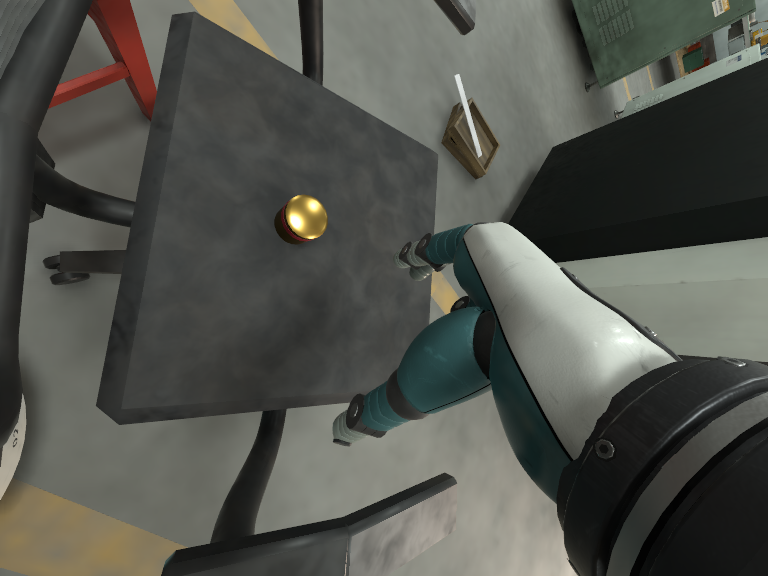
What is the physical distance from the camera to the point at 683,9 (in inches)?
73.84

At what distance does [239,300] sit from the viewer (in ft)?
1.175

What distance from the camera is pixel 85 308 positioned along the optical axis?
0.612m

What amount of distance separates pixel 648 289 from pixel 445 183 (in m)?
0.806

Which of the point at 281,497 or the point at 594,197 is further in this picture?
the point at 594,197

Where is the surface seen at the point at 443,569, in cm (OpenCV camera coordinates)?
(22.9, 108.2, 115.9)

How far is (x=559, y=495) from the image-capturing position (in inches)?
2.56

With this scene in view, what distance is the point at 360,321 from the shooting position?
18.02 inches

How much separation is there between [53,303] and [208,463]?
0.469m

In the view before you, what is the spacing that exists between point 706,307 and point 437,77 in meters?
1.268

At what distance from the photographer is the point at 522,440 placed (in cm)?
7.5

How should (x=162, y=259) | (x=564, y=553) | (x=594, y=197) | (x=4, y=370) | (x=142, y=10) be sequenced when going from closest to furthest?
(x=4, y=370), (x=162, y=259), (x=142, y=10), (x=594, y=197), (x=564, y=553)

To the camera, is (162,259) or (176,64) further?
(176,64)

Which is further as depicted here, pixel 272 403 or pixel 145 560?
pixel 145 560

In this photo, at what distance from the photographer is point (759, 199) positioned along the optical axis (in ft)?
2.374

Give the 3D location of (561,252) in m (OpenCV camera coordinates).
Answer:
(0.642, -0.128, 1.091)

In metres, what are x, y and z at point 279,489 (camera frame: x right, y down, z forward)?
(-0.283, 0.545, 0.816)

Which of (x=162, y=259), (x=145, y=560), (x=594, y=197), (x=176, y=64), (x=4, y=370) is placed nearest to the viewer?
(x=4, y=370)

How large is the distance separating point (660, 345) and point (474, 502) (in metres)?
1.553

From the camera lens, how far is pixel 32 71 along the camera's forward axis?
0.214 meters

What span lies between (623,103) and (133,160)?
4.116 meters

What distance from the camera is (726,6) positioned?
5.854ft

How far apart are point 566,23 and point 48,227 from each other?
3221 mm
